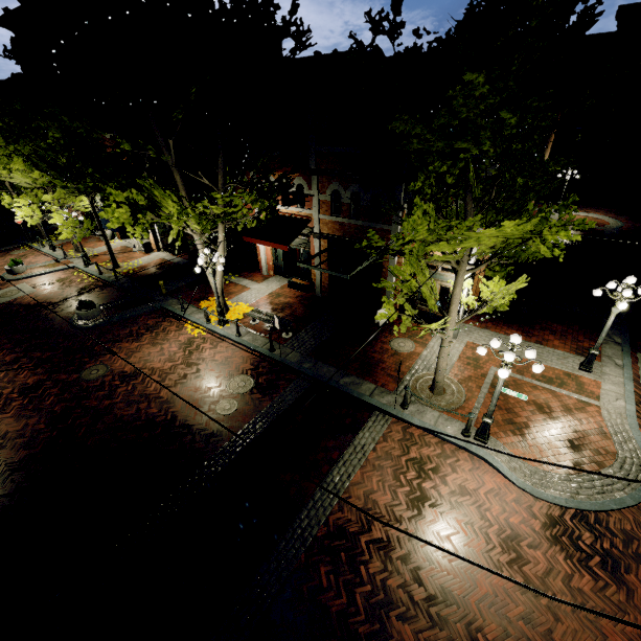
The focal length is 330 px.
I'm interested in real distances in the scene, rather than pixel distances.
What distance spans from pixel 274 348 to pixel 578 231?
25349 millimetres

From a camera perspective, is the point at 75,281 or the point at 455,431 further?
the point at 75,281

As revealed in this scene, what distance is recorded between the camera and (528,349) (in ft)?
26.2

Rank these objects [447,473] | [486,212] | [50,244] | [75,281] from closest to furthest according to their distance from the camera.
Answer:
[486,212], [447,473], [75,281], [50,244]

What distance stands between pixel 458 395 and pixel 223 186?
1160 cm

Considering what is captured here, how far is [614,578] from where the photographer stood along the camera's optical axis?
7084 millimetres

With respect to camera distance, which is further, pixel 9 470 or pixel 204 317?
pixel 204 317

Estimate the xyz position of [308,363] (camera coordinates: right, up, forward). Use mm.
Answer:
(-458, -1670, 13032)

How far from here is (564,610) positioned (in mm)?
6653

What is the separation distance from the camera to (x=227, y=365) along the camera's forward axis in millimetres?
13267

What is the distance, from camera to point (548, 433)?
10075 millimetres

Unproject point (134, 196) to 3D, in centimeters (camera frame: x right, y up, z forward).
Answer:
(-692, 462, 1235)

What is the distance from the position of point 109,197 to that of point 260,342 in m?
8.06

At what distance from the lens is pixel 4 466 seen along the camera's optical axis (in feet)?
31.6

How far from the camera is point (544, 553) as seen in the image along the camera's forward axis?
24.6ft

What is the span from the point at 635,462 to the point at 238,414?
1150 cm

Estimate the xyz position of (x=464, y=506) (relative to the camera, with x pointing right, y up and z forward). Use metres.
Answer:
(3.59, -4.64, 8.38)

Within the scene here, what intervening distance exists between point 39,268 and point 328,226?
2033 cm

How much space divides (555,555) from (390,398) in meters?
5.44

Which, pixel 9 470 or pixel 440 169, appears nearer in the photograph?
pixel 440 169

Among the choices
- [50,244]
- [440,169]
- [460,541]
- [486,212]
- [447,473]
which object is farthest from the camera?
[50,244]

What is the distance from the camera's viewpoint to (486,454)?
372 inches

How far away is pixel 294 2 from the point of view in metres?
9.90
